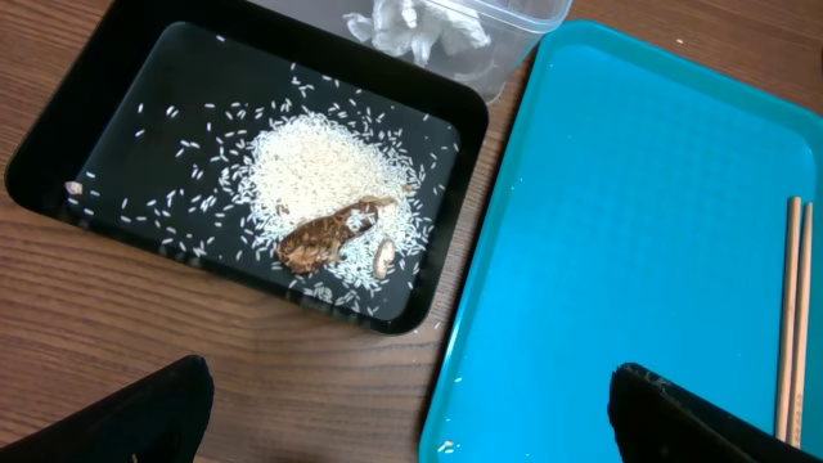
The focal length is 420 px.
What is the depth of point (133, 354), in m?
0.270
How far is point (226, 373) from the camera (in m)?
0.276
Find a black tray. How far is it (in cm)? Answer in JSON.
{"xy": [187, 53], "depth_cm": 31.6}
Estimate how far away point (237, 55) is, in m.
0.322
